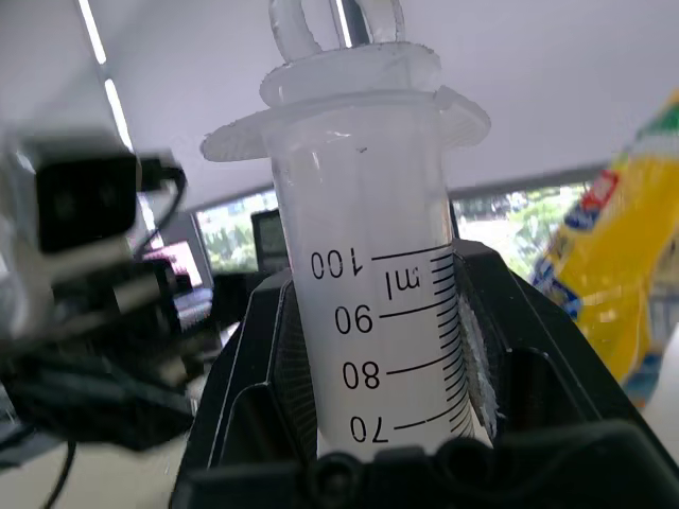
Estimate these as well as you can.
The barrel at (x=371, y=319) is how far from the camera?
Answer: 7.9 cm.
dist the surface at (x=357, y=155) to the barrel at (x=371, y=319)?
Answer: 3.0 cm.
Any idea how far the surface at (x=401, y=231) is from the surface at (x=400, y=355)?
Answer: 2.4 cm.
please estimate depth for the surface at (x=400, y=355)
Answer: 7.9 cm.
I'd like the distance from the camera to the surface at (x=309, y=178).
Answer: 7.7 cm.
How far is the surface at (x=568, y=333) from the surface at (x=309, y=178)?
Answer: 5.0 cm.
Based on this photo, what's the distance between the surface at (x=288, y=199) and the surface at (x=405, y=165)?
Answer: 2.4 cm.
